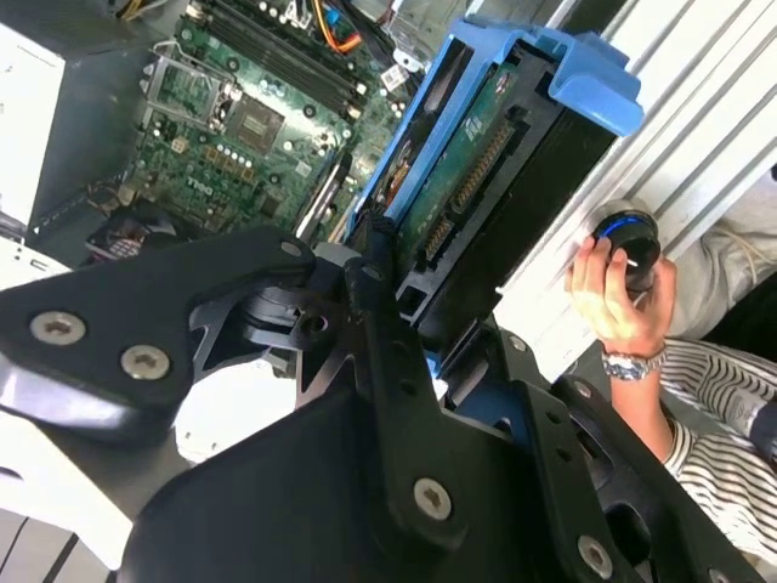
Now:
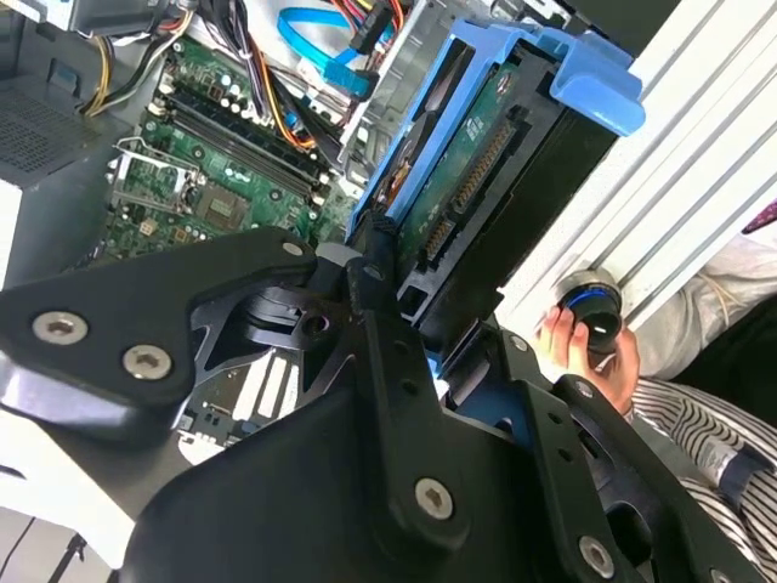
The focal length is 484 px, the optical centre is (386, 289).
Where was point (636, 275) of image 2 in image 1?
[670, 207]
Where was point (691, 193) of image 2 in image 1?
[733, 114]
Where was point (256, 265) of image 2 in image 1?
on the gripper
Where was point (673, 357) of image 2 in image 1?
[699, 318]
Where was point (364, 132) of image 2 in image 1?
[403, 40]
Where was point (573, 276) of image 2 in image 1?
[607, 205]
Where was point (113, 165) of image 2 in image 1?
[149, 71]
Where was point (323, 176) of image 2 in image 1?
[360, 86]
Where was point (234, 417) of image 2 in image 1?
hidden
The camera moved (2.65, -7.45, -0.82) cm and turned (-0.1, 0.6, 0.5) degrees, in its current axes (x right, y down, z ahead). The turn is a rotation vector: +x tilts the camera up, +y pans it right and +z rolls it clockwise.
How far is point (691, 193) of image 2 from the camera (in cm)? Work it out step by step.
In image 1: (733, 114)
Lens distortion: small
Corrected for the turn = (733, 114) rotated by (0.1, -0.6, -0.5) degrees = (724, 111)
Shift in y = 111 - 193 = -82 px
Pixels from centre = 111 - 289 = -178 px
Depth = (focal length * move down - pixels from centre * move ahead) / shift = (484 * (-7.45) - (-178) * (-0.82)) / (-82) = (-3605.8 - 145.96) / (-82) = -3751.76 / (-82) = 45.8 cm
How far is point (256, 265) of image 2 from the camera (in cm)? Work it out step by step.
In image 1: it moves with the camera, so can't triangulate
Depth ~ 9.8 cm
